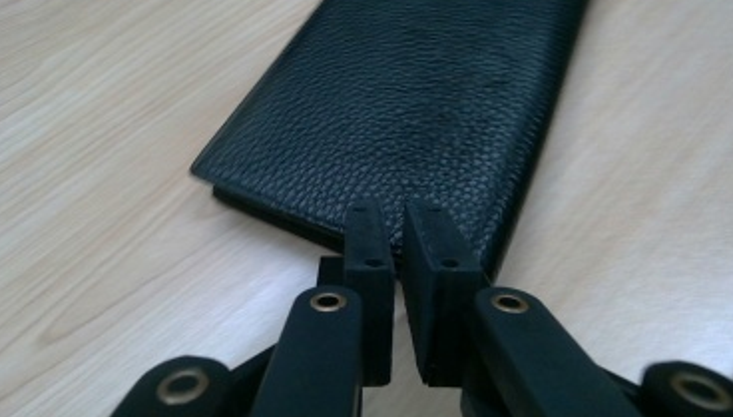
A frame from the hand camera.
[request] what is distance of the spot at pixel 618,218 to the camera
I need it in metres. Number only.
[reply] 0.131
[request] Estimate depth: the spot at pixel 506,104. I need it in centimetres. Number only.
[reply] 14.2
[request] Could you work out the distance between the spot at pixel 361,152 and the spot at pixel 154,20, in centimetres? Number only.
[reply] 14.0
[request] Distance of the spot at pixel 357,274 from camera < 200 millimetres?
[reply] yes
